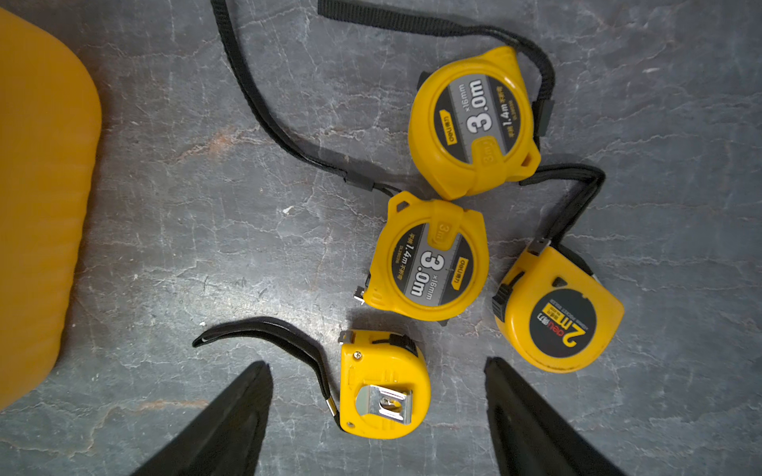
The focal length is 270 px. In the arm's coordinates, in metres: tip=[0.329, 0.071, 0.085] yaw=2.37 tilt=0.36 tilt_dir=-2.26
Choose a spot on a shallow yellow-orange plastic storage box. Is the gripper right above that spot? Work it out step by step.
Shallow yellow-orange plastic storage box: pixel (59, 177)
Spot straight below the gripper: (380, 301)
Error right in the image ≈ -0.181 m
Error up in the image ≈ 0.070 m
Image right, in the arm's axes = (cos(yaw), sin(yaw)) = (cos(2.37), sin(2.37)) = (-0.717, 0.697)
Image up, in the arm's axes = (-sin(yaw), cos(yaw)) = (-0.697, -0.717)
Move = error right × image right + error up × image up = -0.181 × (-0.717, 0.697) + 0.070 × (-0.697, -0.717) = (0.081, -0.176) m
Target = tip + move = (0.329, 0.071) + (0.081, -0.176) = (0.410, -0.105) m
Distance to move = √(0.081² + (-0.176)²) = 0.194 m
Lined up (within 0.02 m)? 0.194 ≥ 0.02, so no
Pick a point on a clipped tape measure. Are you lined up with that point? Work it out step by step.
Clipped tape measure: pixel (430, 265)
Spot straight below the gripper: (380, 301)
Error right in the image ≈ 0.025 m
Error up in the image ≈ 0.030 m
Image right, in the arm's axes = (cos(yaw), sin(yaw)) = (cos(2.37), sin(2.37)) = (-0.717, 0.697)
Image up, in the arm's axes = (-sin(yaw), cos(yaw)) = (-0.697, -0.717)
Move = error right × image right + error up × image up = 0.025 × (-0.717, 0.697) + 0.030 × (-0.697, -0.717) = (-0.039, -0.004) m
Target = tip + move = (0.329, 0.071) + (-0.039, -0.004) = (0.290, 0.067) m
Distance to move = √((-0.039)² + (-0.004)²) = 0.039 m
Lined up (within 0.02 m)? 0.039 ≥ 0.02, so no
